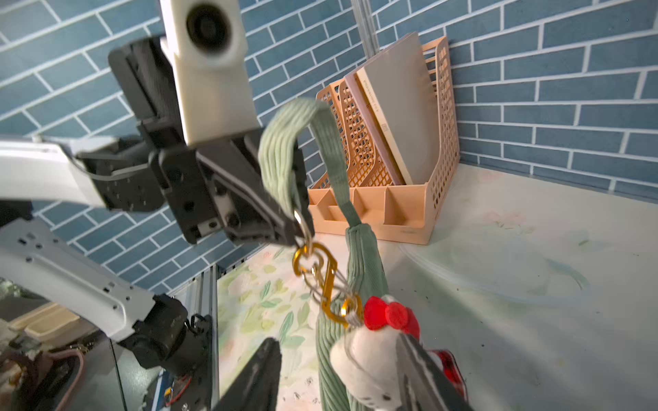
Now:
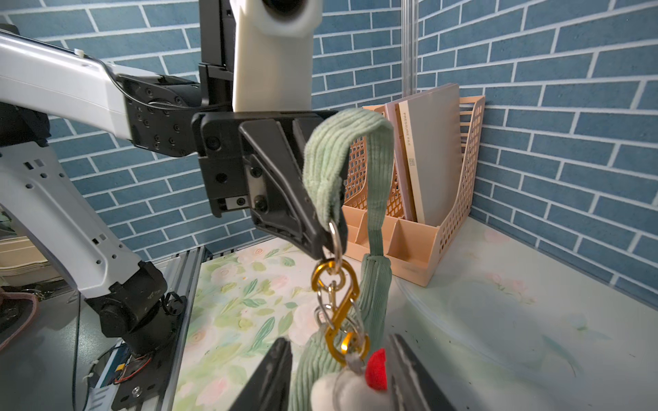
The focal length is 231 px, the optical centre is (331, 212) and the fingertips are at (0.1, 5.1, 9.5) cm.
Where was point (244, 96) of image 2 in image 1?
[194, 128]
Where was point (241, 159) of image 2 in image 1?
[204, 183]
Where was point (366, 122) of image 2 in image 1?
[303, 115]
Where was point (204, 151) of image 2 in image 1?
[167, 185]
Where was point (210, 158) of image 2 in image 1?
[175, 190]
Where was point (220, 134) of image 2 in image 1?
[179, 164]
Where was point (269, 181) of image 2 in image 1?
[235, 195]
